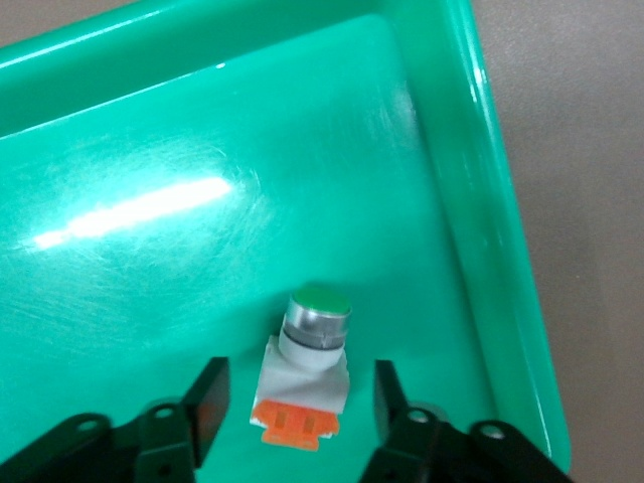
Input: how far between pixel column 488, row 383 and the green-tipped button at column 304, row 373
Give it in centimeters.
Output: 9.8 centimeters
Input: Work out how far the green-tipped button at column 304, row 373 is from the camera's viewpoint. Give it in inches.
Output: 6.2 inches
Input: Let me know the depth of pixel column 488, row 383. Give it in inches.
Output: 7.6 inches
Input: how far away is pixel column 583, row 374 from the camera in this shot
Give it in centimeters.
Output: 19.8 centimeters
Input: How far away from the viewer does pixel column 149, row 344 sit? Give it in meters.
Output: 0.182 meters
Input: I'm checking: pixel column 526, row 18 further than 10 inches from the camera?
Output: No
